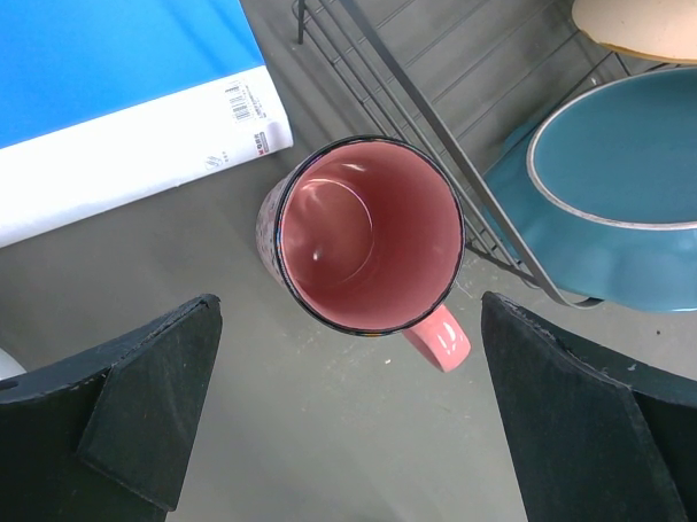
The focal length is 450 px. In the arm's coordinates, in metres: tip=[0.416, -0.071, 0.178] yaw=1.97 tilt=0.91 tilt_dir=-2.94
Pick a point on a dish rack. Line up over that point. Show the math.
Dish rack: pixel (517, 96)
Going straight down, the gripper lands at: (296, 279)
Gap right in the picture ≈ 0.168 m
Gap up in the picture ≈ 0.136 m
Picture right, in the arm's axes = (cos(yaw), sin(yaw)) = (cos(1.97), sin(1.97)) = (-0.389, 0.921)
Picture up, in the arm's axes = (-sin(yaw), cos(yaw)) = (-0.921, -0.389)
Move = gap right × picture right + gap up × picture up = 0.168 × (-0.389, 0.921) + 0.136 × (-0.921, -0.389) = (-0.191, 0.102) m
New position = tip + move = (0.416, -0.071) + (-0.191, 0.102) = (0.225, 0.031) m
Length of the move = √((-0.191)² + 0.102²) = 0.217 m
Lined up to begin with (within 0.02 m)? 0.217 ≥ 0.02, so no
